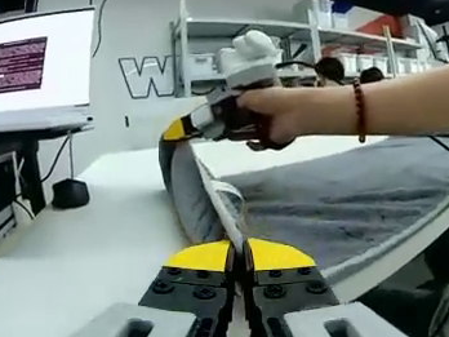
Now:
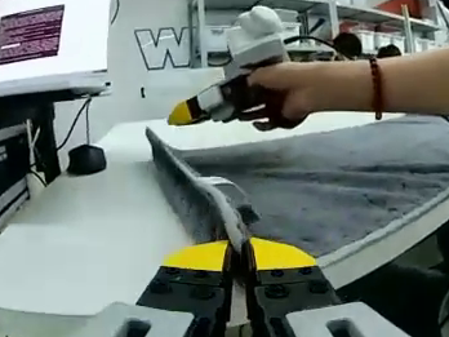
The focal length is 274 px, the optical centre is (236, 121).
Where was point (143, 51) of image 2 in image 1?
[127, 79]
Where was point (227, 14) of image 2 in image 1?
[211, 42]
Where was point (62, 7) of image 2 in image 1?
[45, 39]
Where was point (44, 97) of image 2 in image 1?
[26, 134]
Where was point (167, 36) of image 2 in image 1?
[150, 65]
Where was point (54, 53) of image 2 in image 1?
[37, 86]
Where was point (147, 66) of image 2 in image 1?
[131, 95]
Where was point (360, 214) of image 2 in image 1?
[337, 247]
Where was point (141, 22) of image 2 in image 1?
[125, 51]
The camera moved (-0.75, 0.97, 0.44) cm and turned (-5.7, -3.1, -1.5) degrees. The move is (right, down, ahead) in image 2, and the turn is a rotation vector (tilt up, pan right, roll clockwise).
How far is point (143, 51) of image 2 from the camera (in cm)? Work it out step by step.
Match in image 1: (127, 79)
Lens distortion: too large to triangulate
Estimated depth: about 268.6 cm
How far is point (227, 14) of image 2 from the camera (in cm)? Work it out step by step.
Match in image 1: (211, 42)
Lens distortion: too large to triangulate
Estimated depth: about 287.3 cm
